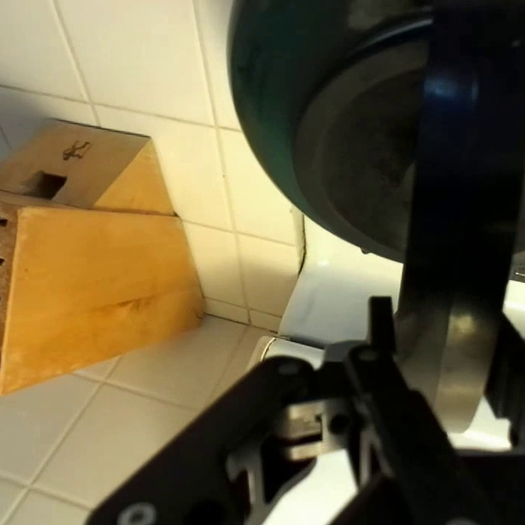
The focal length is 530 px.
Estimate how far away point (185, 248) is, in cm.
53.2
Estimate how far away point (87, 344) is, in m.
0.417
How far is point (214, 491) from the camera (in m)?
0.086
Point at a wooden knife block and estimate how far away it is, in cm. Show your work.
Position in the image: (93, 283)
Endpoints: (42, 381), (57, 202)
Span in pixels = √((57 − 42)² + (381 − 202)²) = 180 px
Real span ≈ 12.9 cm
Depth = focal length × real span ÷ span in pixels = 530 × 12.9 ÷ 180 = 38.0 cm
